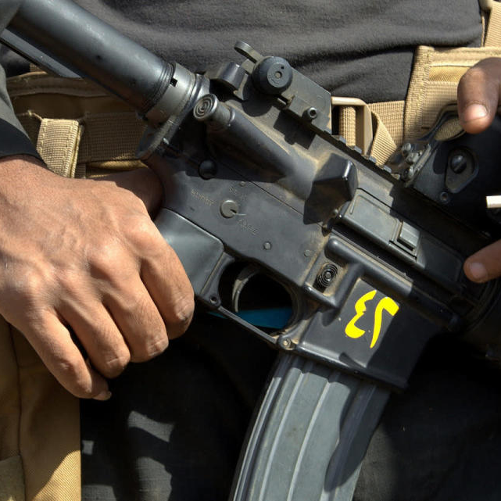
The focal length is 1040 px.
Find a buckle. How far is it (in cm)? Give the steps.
Position in the image: (359, 124)
Edge pixels: (348, 98), (370, 152)
Apparent size = √((370 − 348)² + (152 − 98)²) = 58 px
Physical size ≈ 3.2 cm
Distance from the camera = focal length × physical size / apparent size = 1040 × 3.2 / 58 = 57.4 cm
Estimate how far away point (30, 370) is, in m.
0.54
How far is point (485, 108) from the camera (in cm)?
52.8
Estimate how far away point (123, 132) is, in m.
0.56
